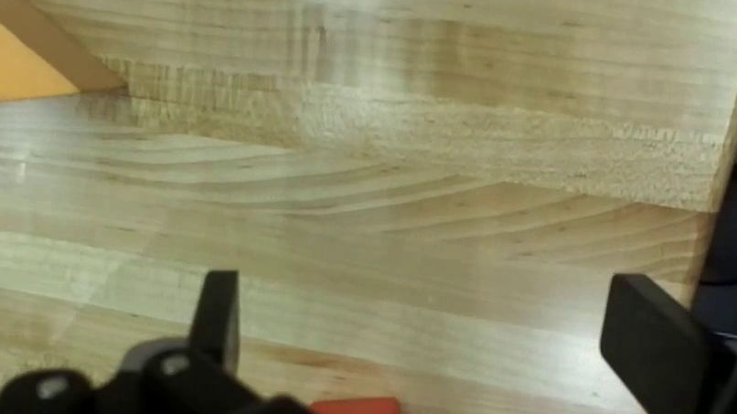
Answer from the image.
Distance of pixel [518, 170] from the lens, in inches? 9.8 inches
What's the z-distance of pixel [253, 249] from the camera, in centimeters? 26.4 centimeters
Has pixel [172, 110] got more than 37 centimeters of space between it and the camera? No
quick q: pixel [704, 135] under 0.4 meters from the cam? Yes
